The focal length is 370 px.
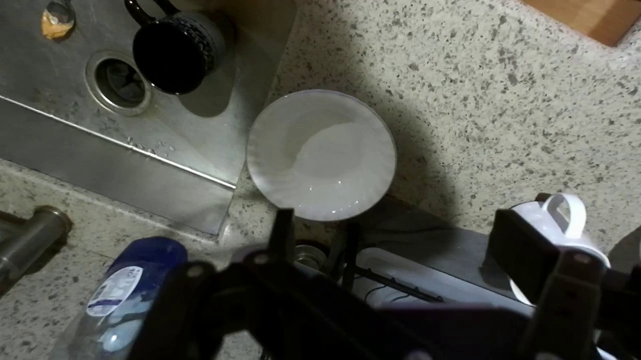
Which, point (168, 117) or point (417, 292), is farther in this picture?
point (168, 117)

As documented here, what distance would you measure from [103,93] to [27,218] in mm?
238

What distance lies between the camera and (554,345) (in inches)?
2.85

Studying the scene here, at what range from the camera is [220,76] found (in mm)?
581

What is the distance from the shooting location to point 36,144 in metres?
0.592

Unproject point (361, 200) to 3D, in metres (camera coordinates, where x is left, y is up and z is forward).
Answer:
(-0.048, -0.025, 0.469)

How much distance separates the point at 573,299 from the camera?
0.090 metres

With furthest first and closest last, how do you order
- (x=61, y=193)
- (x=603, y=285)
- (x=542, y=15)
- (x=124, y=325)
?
(x=61, y=193) → (x=124, y=325) → (x=542, y=15) → (x=603, y=285)

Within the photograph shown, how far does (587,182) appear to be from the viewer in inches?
18.39

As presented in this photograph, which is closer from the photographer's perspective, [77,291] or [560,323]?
[560,323]

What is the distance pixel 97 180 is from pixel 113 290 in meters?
0.208

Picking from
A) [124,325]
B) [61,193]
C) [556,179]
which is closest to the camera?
[124,325]

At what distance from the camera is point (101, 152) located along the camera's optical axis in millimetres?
633

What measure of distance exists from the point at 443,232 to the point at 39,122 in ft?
2.246

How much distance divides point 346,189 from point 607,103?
0.311 meters

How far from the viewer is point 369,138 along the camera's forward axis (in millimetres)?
441

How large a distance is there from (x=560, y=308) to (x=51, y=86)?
2.465ft

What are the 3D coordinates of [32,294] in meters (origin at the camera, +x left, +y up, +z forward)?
(0.431, -0.168, 0.545)

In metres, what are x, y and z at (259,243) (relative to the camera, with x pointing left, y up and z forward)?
(0.101, -0.099, 0.579)

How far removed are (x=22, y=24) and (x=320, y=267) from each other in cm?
58.4

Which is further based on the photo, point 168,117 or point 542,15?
point 168,117

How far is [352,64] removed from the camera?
417 mm

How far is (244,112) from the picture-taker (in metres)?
0.604
